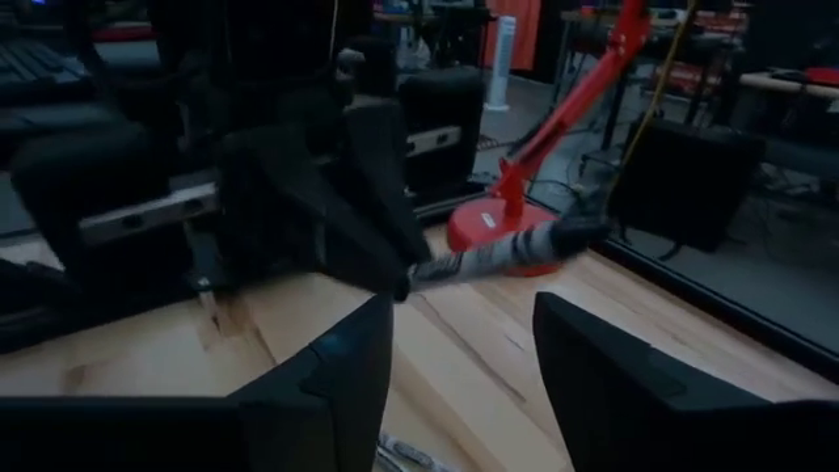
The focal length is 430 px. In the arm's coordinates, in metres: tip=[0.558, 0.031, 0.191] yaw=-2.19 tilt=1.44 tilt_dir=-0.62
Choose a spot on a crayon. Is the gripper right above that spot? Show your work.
Crayon: pixel (505, 253)
Where the gripper would land: (465, 310)
Error right in the picture ~ 0.007 m
Error up in the picture ~ -0.006 m (as if seen from straight overhead; perspective puts the point's pixel above the landing spot)
Picture right, in the arm's axes = (cos(yaw), sin(yaw)) = (cos(-2.19), sin(-2.19)) = (-0.580, -0.814)
Picture up, in the arm's axes = (-sin(yaw), cos(yaw)) = (0.814, -0.580)
Move = error right * picture right + error up * picture up = 0.007 * (-0.580, -0.814) + (-0.006) * (0.814, -0.580) = (-0.009, -0.002) m
New position = tip + move = (0.558, 0.031) + (-0.009, -0.002) = (0.549, 0.029) m
Distance to move = sqrt((-0.009)**2 + (-0.002)**2) = 0.009 m
Lined up (within 0.02 m)? 0.009 < 0.02, so yes
